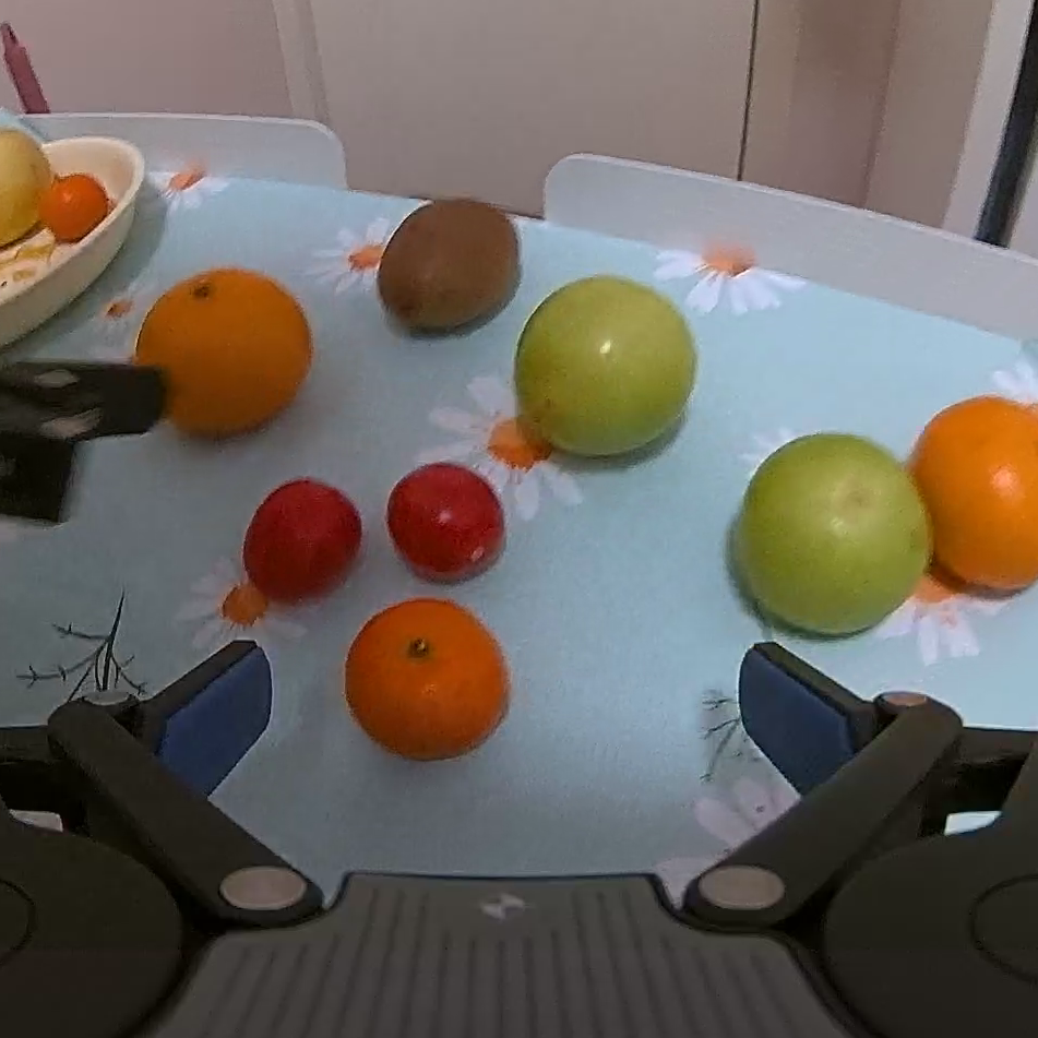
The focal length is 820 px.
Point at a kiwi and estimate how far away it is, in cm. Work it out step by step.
Location: (448, 269)
Edge pixels: (379, 265), (517, 265)
Span in pixels = 517 - 379 = 138 px
Actual span: about 5.3 cm
Distance = focal length * actual span / span in pixels = 820 * 5.3 / 138 = 31.5 cm
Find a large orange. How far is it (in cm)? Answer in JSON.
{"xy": [229, 342], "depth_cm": 24.8}
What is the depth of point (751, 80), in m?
1.048
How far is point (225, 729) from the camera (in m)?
0.114
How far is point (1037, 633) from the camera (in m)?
0.204
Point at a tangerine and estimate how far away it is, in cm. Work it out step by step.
Location: (424, 672)
Edge pixels: (345, 678), (509, 678)
Span in pixels = 509 - 345 = 164 px
Actual span: about 3.9 cm
Distance = focal length * actual span / span in pixels = 820 * 3.9 / 164 = 19.5 cm
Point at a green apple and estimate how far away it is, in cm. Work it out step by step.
Location: (606, 352)
Edge pixels: (514, 365), (695, 365)
Span in pixels = 695 - 514 = 181 px
Actual span: about 5.4 cm
Distance = focal length * actual span / span in pixels = 820 * 5.4 / 181 = 24.5 cm
